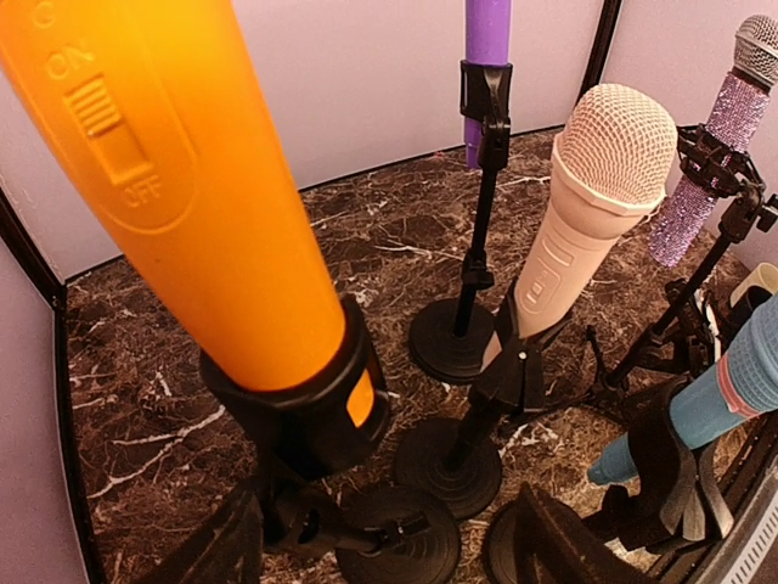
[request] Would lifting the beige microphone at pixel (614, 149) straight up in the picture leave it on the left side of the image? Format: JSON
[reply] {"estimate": "no"}
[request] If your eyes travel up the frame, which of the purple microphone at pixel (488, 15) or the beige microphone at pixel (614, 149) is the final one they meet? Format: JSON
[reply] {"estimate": "the purple microphone"}
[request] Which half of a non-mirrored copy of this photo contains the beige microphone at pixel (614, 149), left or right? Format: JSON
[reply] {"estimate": "right"}
